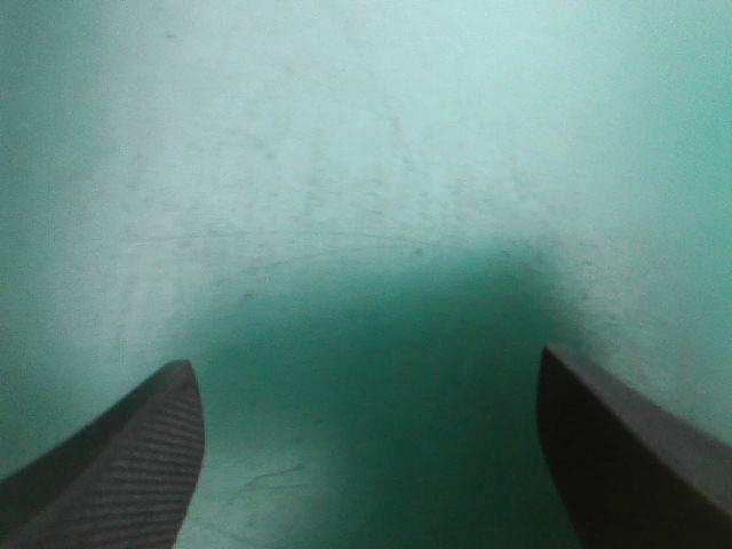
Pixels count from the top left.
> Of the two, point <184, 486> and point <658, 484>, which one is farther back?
point <184, 486>
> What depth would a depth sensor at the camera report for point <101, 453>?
8.2 cm
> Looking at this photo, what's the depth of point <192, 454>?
11.2 cm
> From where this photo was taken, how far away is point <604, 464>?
9.1 cm
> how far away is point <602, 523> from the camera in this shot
9.3 cm
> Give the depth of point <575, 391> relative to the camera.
10.0 cm
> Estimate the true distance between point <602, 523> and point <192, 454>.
7.5 cm
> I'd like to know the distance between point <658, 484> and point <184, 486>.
8.1 cm
